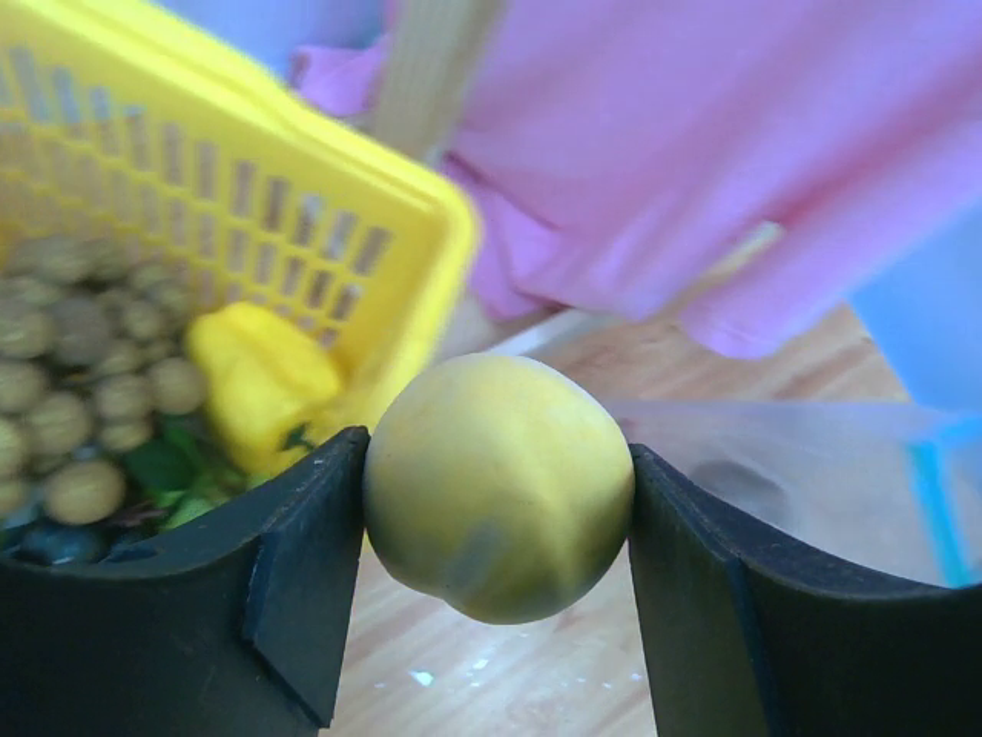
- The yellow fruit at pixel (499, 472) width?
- 5.5 cm.
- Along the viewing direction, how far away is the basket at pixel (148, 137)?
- 25.8 cm.
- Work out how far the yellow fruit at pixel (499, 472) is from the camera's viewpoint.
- 10.8 cm.
